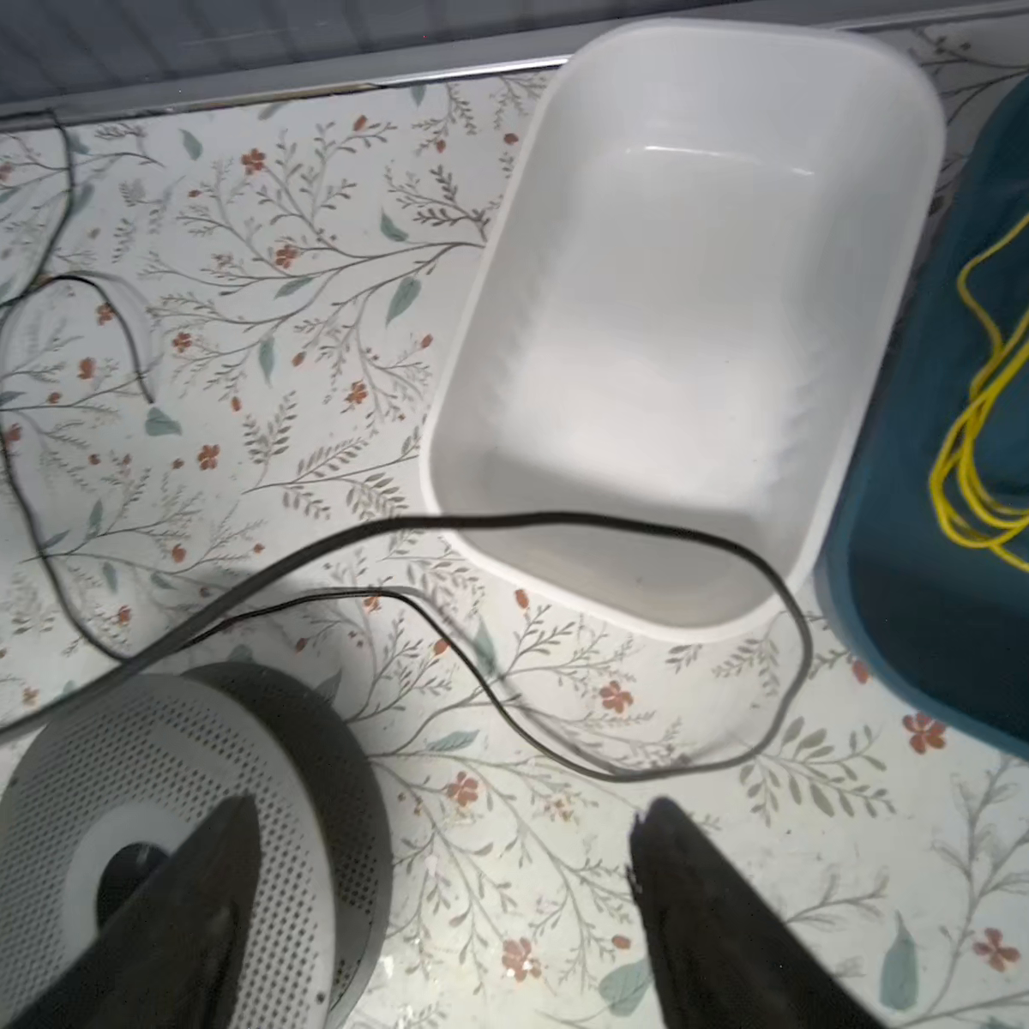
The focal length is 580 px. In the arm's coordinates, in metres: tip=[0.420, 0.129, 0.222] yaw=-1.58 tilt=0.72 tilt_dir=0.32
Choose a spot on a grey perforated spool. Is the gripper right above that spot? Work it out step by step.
Grey perforated spool: pixel (127, 769)
Where the gripper would land: (557, 696)
Error right in the picture ~ -0.201 m
Error up in the picture ~ -0.030 m
Picture right, in the arm's axes = (cos(yaw), sin(yaw)) = (cos(-1.58), sin(-1.58)) = (-0.009, -1.000)
Picture up, in the arm's axes = (-sin(yaw), cos(yaw)) = (1.000, -0.009)
Move = error right * picture right + error up * picture up = -0.201 * (-0.009, -1.000) + (-0.030) * (1.000, -0.009) = (-0.028, 0.201) m
New position = tip + move = (0.420, 0.129) + (-0.028, 0.201) = (0.392, 0.330) m
Distance to move = sqrt((-0.028)**2 + 0.201**2) = 0.203 m
Lined up (within 0.02 m)? 0.203 >= 0.02, so no
